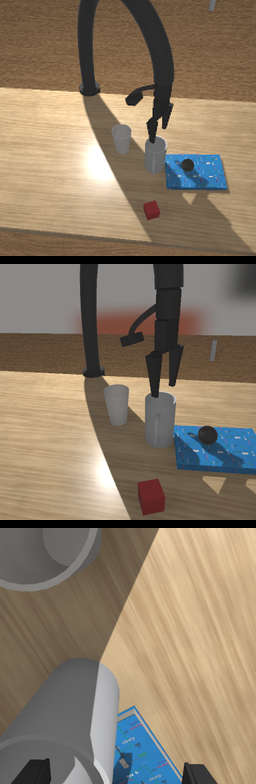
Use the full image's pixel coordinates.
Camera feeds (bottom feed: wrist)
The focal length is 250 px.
Identify whether the end effector should move up or down in the wrist image to point at the cup at (22, 529). Return JSON.
=> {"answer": "up"}
From the gripper's perspective, how far above or below its aim is the mug at (74, 723), in cm? A rough figure will do. Return JSON. Use signs: + is down.
=> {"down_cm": -2}
Along the approach direction, how far must the gripper still advance to reach the cup at (22, 529), in cm? A rough figure will do. Return JSON.
=> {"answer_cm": 8}
distance left right from fingers to the mug at (74, 723), in cm? A rough figure will do. Return JSON. Positive means right.
=> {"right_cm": -2}
if the hand moves 3 centimetres straight ahead, does it still fall short of the mug at (74, 723)
Return JSON.
=> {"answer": false}
left or right for the cup at (22, 529)
Return JSON.
=> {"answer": "left"}
